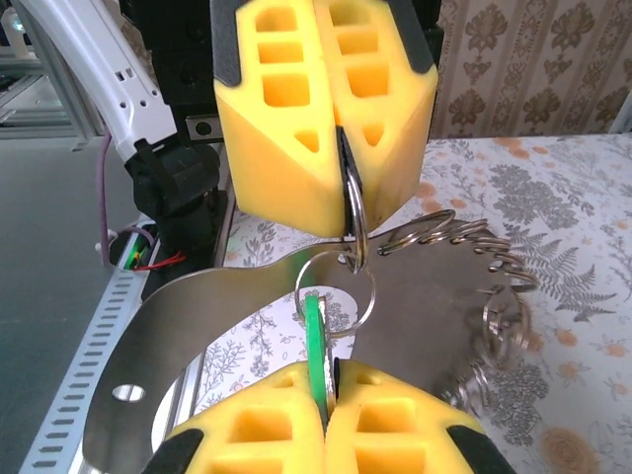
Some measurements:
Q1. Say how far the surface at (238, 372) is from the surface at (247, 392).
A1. approximately 31.1 cm

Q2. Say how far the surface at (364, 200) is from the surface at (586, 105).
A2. approximately 84.9 cm

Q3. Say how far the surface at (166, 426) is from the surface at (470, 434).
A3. approximately 33.8 cm

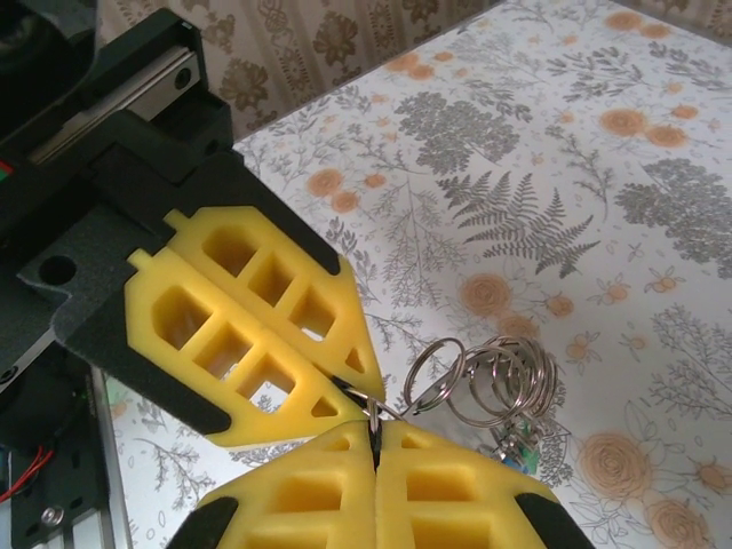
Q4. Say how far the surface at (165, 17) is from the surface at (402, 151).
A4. approximately 38.9 cm

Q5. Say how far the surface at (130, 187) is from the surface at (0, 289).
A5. approximately 3.2 cm

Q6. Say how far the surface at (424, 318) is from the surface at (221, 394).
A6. approximately 28.5 cm

